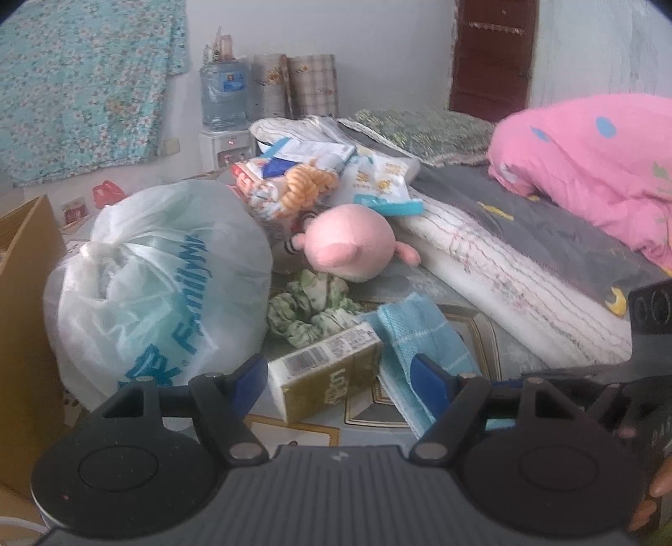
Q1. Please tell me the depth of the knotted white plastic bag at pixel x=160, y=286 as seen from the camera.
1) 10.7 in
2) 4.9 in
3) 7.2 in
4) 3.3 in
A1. 3

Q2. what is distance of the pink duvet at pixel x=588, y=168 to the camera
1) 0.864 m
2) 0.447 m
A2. 2

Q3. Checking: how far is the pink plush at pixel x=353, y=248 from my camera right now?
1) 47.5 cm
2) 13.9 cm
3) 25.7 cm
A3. 3

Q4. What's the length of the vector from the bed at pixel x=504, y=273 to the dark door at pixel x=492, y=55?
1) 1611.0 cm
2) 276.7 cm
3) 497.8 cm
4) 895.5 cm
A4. 2

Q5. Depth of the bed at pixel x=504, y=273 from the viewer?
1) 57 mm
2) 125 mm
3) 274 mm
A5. 3

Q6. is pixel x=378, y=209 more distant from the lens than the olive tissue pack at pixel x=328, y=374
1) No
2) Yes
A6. 2

